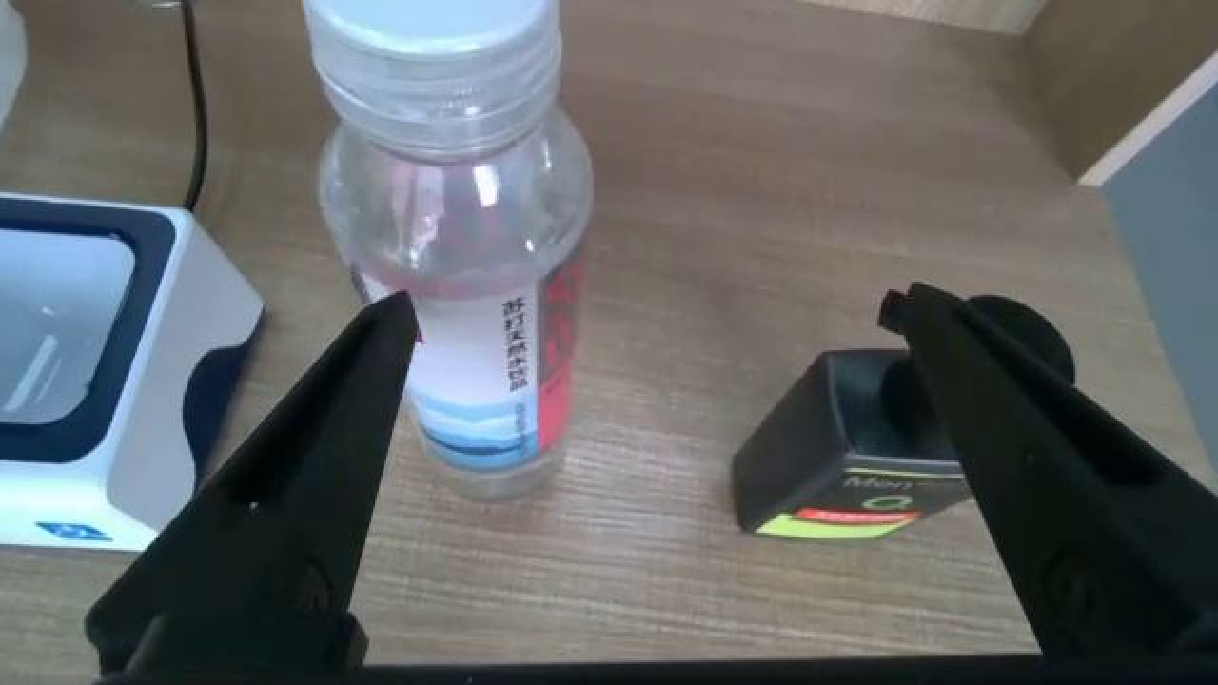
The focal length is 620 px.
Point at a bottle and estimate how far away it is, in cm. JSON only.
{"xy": [459, 286], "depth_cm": 11.6}
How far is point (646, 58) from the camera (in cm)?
38.4
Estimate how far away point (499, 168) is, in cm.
10.1
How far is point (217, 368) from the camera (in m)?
0.239
